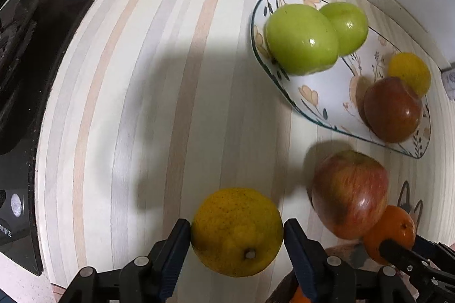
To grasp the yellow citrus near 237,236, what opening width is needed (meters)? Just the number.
0.052

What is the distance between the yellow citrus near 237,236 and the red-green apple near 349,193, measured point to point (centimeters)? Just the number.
7.2

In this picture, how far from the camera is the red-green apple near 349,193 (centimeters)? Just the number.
10.6

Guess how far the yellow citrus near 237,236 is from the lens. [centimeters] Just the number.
9.3

